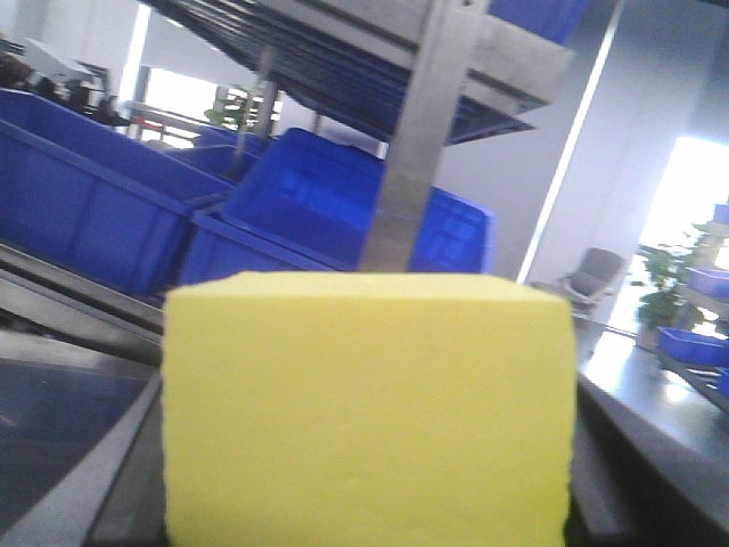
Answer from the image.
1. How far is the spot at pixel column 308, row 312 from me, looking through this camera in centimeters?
7.5 centimeters
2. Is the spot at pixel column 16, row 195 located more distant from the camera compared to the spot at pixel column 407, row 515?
yep
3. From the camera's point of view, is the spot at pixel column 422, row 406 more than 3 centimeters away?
yep
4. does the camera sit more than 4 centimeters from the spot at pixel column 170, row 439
yep
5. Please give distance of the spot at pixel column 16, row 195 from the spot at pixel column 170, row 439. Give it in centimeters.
95.6 centimeters
